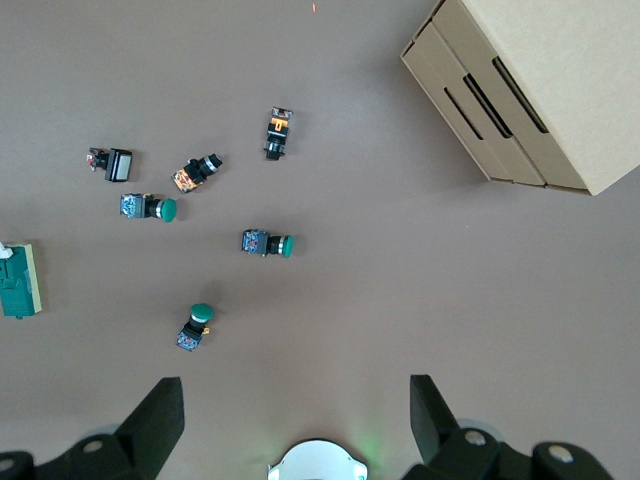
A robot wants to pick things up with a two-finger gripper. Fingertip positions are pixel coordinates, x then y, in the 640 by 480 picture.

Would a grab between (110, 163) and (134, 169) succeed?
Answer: Yes

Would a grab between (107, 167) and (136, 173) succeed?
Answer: Yes

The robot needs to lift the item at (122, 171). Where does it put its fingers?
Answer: [[125, 142], [125, 188]]

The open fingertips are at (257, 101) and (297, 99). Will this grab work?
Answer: No

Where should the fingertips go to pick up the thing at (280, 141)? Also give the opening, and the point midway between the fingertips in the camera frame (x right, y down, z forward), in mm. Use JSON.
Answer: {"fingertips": [[262, 132], [294, 138]], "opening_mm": 50, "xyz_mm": [-68, -164, 599]}

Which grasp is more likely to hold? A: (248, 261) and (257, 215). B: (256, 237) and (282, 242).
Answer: A

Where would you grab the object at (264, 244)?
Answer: [[266, 257], [271, 225]]

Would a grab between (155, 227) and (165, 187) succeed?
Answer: Yes

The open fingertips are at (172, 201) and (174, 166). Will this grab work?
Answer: No

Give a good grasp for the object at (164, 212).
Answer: [[151, 222], [152, 188]]

